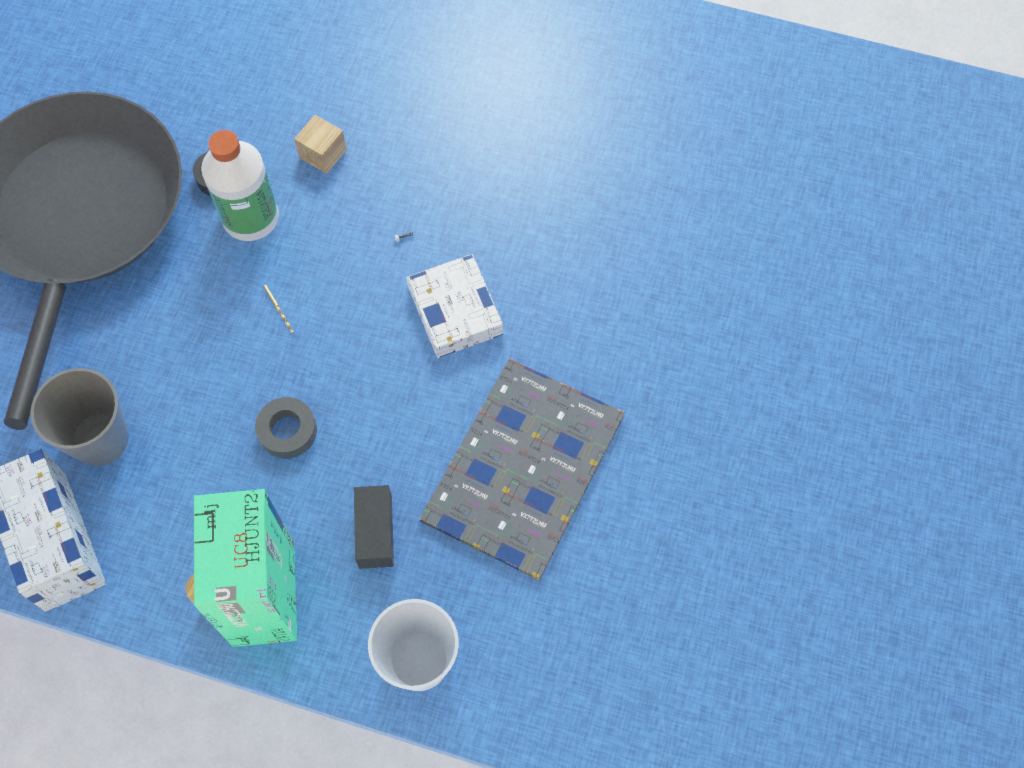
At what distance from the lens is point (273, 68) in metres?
1.562

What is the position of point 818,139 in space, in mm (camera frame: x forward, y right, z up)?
(1518, 345, 275)

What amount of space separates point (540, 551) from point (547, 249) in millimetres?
343

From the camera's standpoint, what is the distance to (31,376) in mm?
1342

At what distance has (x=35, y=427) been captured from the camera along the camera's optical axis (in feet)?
4.256

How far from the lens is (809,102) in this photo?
1.537 metres

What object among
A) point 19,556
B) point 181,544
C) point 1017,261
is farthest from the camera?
point 1017,261

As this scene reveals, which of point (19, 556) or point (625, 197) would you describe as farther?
point (625, 197)

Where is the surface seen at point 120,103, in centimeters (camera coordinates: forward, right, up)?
(149.6, -43.5, 31.2)

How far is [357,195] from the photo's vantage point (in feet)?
4.903

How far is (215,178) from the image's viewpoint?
137.5 cm

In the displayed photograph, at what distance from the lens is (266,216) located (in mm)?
1448

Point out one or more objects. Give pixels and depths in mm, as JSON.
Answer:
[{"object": "pan", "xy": [78, 204], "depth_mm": 1488}, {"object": "block", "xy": [373, 527], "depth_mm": 1309}]

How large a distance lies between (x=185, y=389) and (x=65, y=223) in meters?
0.247

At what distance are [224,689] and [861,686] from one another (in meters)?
1.076

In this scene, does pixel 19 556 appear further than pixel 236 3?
No

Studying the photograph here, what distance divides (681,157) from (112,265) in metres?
0.637

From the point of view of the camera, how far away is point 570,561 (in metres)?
1.329
